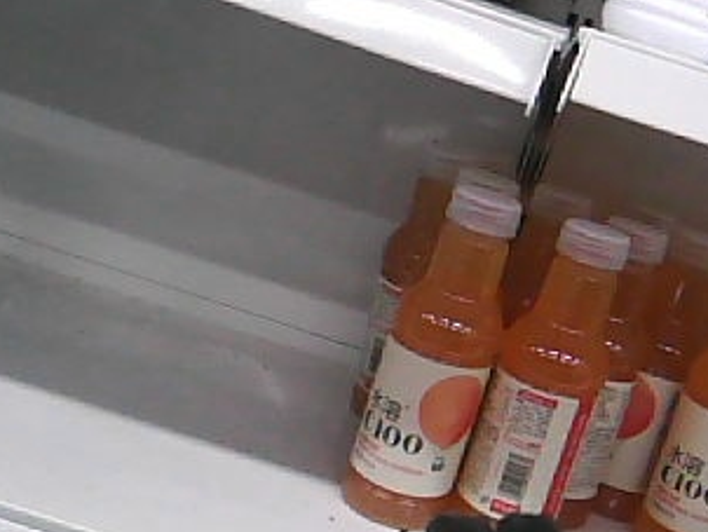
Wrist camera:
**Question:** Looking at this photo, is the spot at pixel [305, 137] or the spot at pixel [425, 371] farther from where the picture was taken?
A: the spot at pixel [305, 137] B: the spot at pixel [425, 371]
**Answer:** A

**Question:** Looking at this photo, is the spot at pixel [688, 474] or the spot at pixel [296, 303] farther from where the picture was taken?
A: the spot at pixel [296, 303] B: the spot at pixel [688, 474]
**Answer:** A

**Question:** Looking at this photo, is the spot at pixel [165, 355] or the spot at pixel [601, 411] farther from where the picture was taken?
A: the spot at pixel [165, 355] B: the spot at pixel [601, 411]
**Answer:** A

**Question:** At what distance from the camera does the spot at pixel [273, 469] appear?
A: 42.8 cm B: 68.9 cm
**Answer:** B

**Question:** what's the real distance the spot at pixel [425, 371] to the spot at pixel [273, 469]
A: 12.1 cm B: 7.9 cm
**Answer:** A

